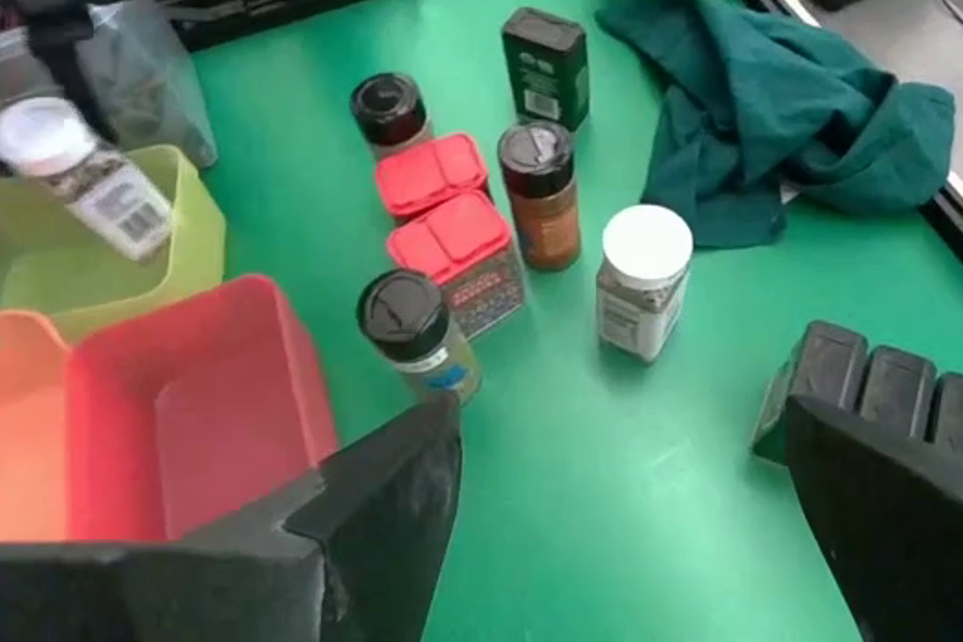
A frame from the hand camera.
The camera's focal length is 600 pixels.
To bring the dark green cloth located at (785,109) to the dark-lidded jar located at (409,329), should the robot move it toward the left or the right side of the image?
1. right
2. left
2
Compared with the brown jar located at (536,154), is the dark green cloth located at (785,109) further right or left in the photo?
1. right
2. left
1
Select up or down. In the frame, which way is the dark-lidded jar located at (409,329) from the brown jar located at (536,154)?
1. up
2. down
2
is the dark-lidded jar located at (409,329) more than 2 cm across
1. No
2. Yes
2
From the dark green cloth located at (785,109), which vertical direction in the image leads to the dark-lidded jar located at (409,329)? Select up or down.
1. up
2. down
2
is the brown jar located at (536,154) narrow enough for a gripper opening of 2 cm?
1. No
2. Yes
1
